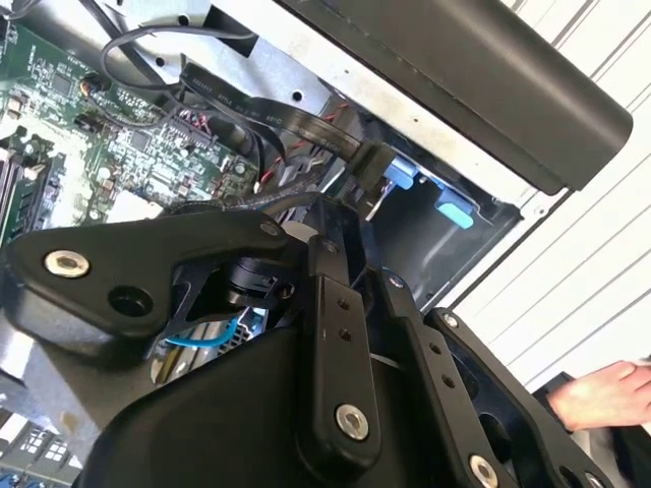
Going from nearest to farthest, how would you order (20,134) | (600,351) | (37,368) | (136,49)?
1. (37,368)
2. (136,49)
3. (20,134)
4. (600,351)

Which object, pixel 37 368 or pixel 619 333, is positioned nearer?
pixel 37 368

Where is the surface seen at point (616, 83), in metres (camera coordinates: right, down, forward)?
(0.209, -0.113, 0.285)

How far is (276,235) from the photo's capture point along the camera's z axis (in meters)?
0.111

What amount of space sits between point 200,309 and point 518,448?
0.082 m

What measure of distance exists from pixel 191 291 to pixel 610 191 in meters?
0.356

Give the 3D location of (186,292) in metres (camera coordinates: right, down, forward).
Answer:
(-0.031, 0.011, 0.092)

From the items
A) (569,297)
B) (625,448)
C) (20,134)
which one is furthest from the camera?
(625,448)

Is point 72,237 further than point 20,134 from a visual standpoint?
No

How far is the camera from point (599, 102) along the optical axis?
0.136 meters

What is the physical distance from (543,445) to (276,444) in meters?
0.058

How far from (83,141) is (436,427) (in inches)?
12.30

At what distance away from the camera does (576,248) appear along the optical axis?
35.3 centimetres

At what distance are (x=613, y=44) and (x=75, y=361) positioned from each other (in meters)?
0.351

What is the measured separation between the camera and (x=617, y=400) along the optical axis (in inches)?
22.17

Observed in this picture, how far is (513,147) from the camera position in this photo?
0.139 metres

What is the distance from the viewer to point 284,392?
2.91 inches

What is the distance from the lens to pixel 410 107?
13.3cm

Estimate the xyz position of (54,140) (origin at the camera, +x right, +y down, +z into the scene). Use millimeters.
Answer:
(-197, -74, 292)

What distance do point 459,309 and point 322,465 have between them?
358 millimetres

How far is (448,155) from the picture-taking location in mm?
141

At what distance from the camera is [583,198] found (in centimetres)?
33.0
